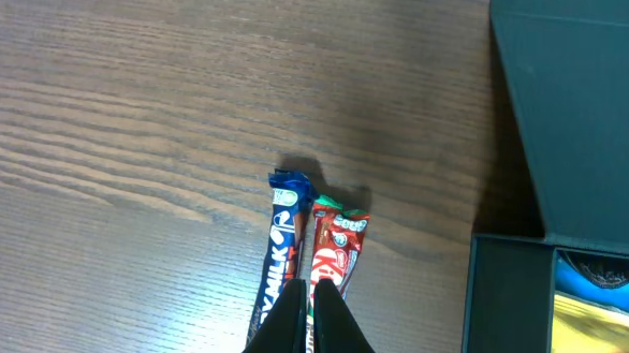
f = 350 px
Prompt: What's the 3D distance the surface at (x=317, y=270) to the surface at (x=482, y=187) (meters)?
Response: about 0.132m

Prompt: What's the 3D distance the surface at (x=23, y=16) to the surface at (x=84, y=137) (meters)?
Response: about 0.113m

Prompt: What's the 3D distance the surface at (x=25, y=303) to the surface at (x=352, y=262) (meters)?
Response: about 0.235m

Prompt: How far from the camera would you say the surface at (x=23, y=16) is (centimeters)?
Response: about 26.6cm

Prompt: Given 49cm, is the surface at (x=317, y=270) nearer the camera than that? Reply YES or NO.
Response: YES

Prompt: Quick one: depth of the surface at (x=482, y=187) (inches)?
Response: about 9.8in

